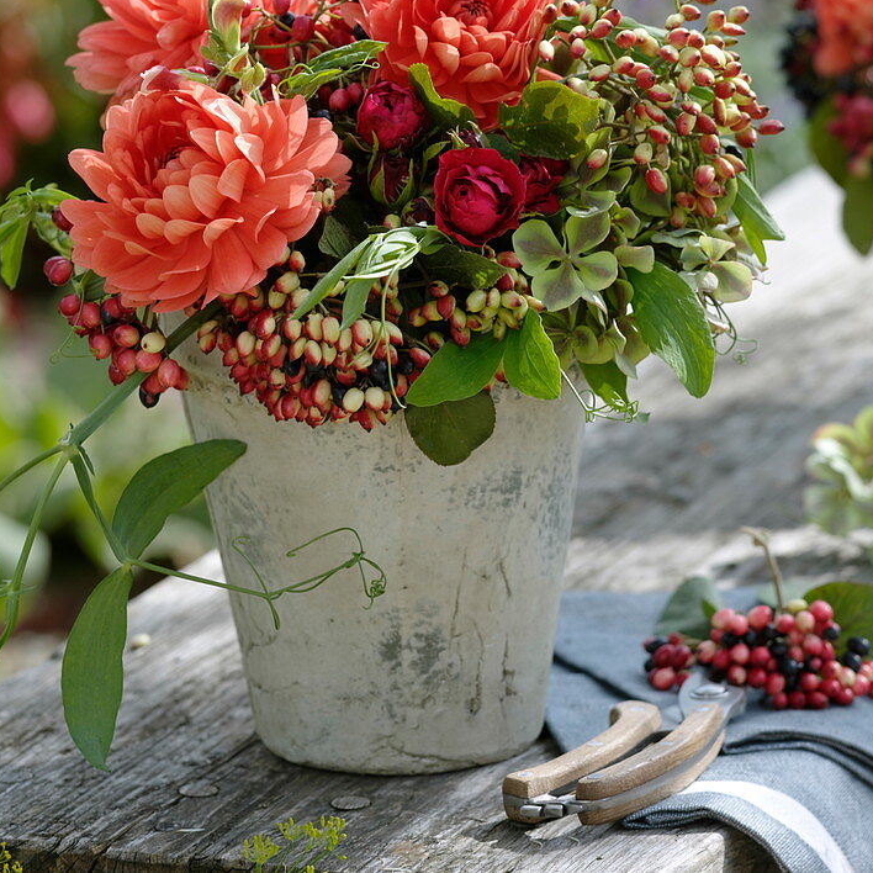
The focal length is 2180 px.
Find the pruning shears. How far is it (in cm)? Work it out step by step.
Location: (627, 763)
Edge pixels: (509, 818), (742, 704)
Size in pixels = √((742 − 509)² + (818 − 704)²) = 259 px
Physical size ≈ 10.7 cm
Depth = focal length × physical size / size in pixels = 2180 × 10.7 / 259 = 90.1 cm
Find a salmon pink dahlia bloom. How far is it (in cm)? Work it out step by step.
Location: (197, 194)
Edge pixels: (73, 245), (336, 137)
Size in pixels = √((336 − 73)² + (245 − 137)²) = 284 px
Physical size ≈ 10.6 cm
Depth = focal length × physical size / size in pixels = 2180 × 10.6 / 284 = 81.4 cm
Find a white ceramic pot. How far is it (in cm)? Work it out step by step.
Location: (429, 557)
Edge pixels: (197, 354), (507, 756)
Size in pixels = √((507 − 197)² + (756 − 354)²) = 508 px
Physical size ≈ 21.4 cm
Depth = focal length × physical size / size in pixels = 2180 × 21.4 / 508 = 91.8 cm
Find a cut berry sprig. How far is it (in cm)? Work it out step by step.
Location: (777, 651)
Edge pixels: (646, 651), (872, 651)
Size in pixels = 872 − 646 = 226 px
Physical size ≈ 10.3 cm
Depth = focal length × physical size / size in pixels = 2180 × 10.3 / 226 = 99.4 cm
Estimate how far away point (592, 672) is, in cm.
102.1
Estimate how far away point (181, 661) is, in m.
1.067
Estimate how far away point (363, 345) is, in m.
0.827
